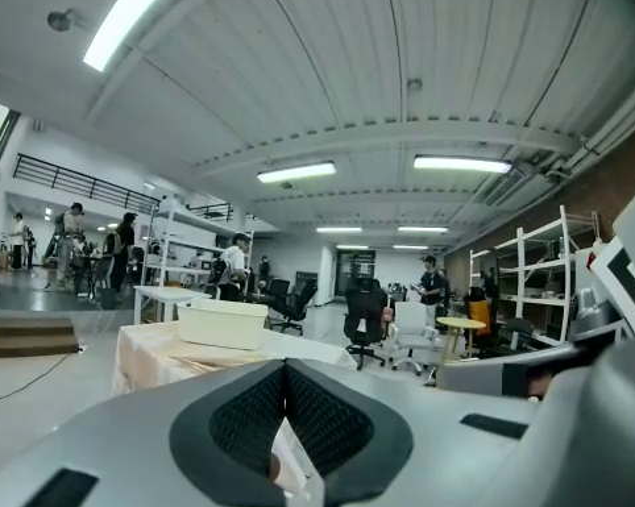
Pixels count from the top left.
Seen from the camera, the container near [223, 325] lies at a depth of 0.66 meters.
In the depth comparison of the point at [199, 106] and the point at [384, 178], the closer one is the point at [199, 106].
The point at [244, 149] has a depth from the camera of 2.70 meters.
Checking the point at [415, 178] against the point at [108, 316], the one with less depth is the point at [108, 316].
